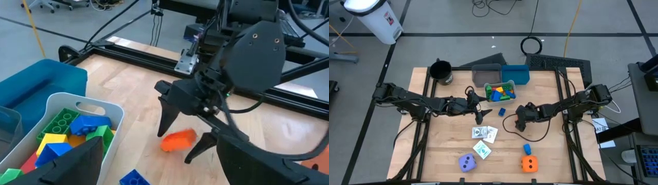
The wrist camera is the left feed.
Q1. Where is the block at column 178, row 140 left-right relative to the gripper fingers, and how far?
A1. right: 55 millimeters

Q2. Would the gripper still be short of the block at column 178, row 140 after advancing 400 millimeters in the direction it points? Write 1 for yes and 0 for no.
A2. 0

